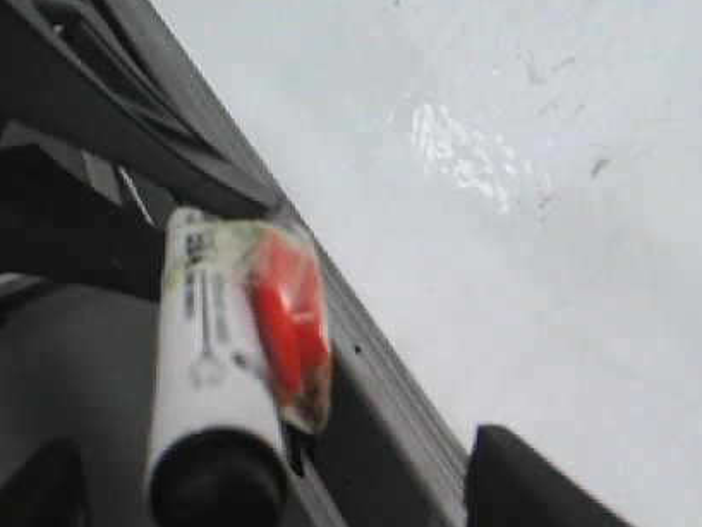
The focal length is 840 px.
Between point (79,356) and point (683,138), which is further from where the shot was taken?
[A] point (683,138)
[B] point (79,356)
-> [B] point (79,356)
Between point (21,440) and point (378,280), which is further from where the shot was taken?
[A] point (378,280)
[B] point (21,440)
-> [B] point (21,440)
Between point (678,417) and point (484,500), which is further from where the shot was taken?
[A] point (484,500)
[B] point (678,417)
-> [B] point (678,417)
